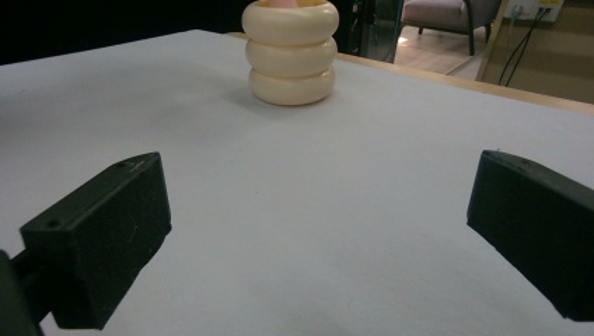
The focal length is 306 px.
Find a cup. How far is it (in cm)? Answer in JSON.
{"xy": [290, 52], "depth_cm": 30.5}
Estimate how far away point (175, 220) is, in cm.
20.0
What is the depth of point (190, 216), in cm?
20.3
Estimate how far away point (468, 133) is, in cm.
28.7
